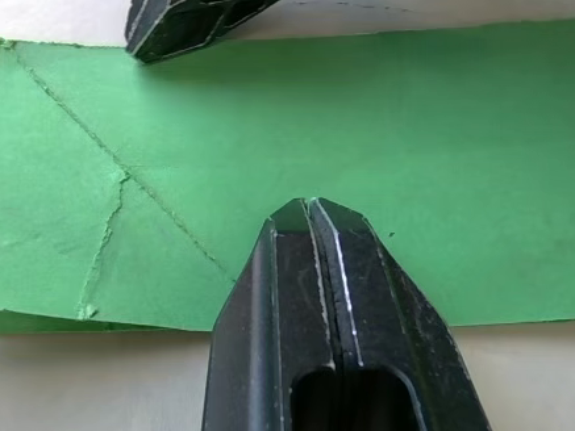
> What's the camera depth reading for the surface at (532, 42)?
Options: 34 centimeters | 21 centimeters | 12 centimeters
12 centimeters
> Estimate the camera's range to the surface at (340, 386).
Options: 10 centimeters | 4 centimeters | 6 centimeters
6 centimeters
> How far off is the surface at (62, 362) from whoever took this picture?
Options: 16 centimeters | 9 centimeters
9 centimeters
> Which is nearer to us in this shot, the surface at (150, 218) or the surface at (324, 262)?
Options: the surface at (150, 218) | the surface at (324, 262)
the surface at (324, 262)
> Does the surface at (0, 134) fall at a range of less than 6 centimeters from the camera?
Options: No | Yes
No
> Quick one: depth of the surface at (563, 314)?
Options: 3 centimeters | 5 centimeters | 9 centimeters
9 centimeters
